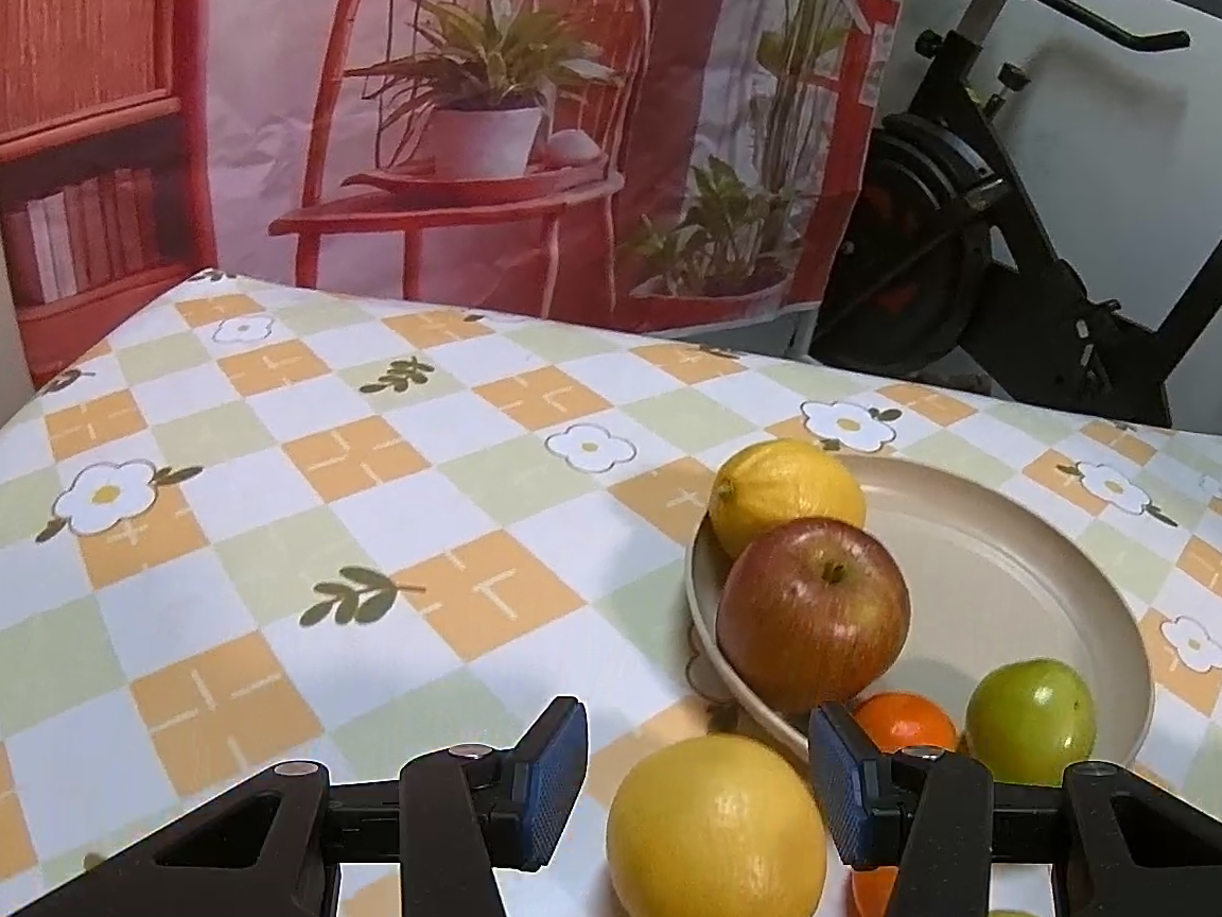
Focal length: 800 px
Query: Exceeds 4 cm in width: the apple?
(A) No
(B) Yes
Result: (B) Yes
